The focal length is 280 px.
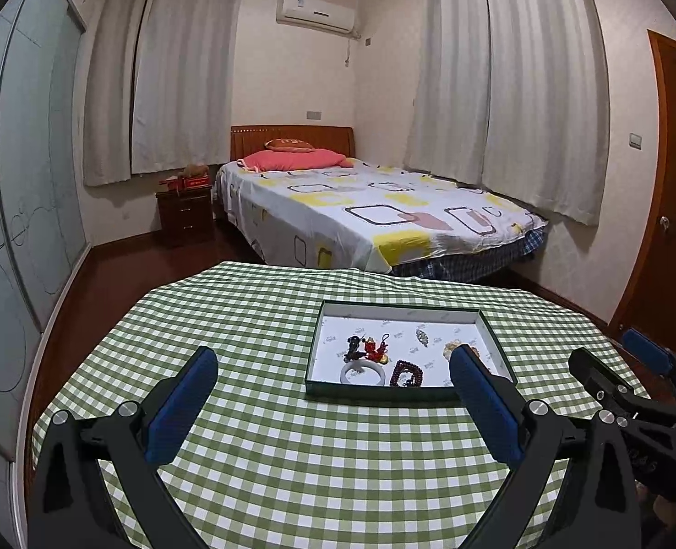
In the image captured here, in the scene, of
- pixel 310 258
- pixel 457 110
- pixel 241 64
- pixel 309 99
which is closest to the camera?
pixel 310 258

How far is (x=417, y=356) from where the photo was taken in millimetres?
466

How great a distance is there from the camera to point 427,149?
207.1 centimetres

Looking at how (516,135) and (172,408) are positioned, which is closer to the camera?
(172,408)

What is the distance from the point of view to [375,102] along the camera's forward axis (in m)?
2.509

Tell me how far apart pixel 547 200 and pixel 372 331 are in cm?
160.4

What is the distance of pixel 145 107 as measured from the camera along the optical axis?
1.574 meters

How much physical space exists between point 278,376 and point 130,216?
2447mm

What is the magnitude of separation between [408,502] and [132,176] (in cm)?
261.7

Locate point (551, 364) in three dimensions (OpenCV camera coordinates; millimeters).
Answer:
(427, 182, 425)

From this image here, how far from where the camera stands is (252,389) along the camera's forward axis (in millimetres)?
384

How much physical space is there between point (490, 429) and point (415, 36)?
114.08 inches

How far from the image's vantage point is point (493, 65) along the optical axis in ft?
4.368

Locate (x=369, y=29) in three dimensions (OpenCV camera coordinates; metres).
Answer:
(0.353, -2.650, 2.191)

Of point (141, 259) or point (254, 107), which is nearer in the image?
point (141, 259)

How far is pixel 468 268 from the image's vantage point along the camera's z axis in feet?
3.510

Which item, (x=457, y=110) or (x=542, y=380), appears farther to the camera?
(x=457, y=110)

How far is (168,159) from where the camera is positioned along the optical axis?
1927 millimetres

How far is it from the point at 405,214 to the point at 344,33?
8.941ft

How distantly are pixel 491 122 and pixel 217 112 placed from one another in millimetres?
2184

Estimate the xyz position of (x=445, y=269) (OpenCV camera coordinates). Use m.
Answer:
(0.384, -0.016, 0.955)

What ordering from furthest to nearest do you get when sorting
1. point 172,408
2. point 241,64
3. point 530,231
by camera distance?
point 241,64, point 530,231, point 172,408

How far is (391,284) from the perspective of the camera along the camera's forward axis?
2.360 ft
